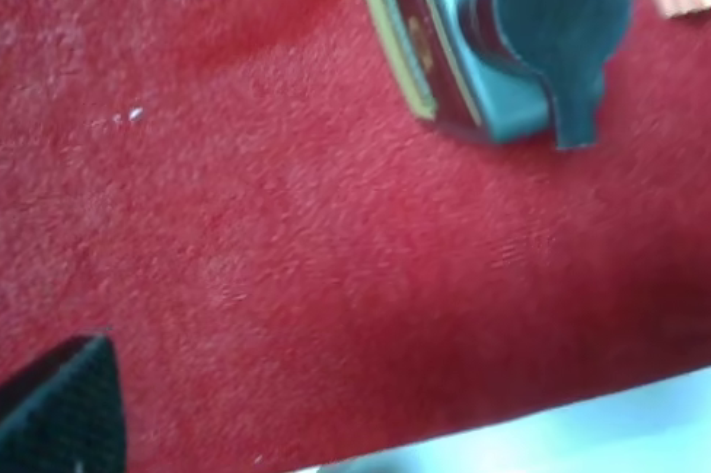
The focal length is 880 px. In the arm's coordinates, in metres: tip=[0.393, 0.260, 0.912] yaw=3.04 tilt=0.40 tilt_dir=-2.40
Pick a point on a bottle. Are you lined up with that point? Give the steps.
Bottle: pixel (499, 15)
Where the gripper would land: (297, 202)
Offset right in the picture ≈ 0.027 m
Offset up in the picture ≈ 0.056 m
Picture right, in the arm's axes = (cos(yaw), sin(yaw)) = (cos(3.04), sin(3.04)) = (-0.995, 0.101)
Picture up, in the arm's axes = (-sin(yaw), cos(yaw)) = (-0.101, -0.995)
Move = offset right * picture right + offset up * picture up = 0.027 * (-0.995, 0.101) + 0.056 * (-0.101, -0.995) = (-0.033, -0.053) m
Goal = tip + move = (0.393, 0.260) + (-0.033, -0.053) = (0.360, 0.207) m
Distance to move = sqrt((-0.033)^2 + (-0.053)^2) = 0.062 m
Lined up (within 0.02 m)? 0.062 >= 0.02, so no
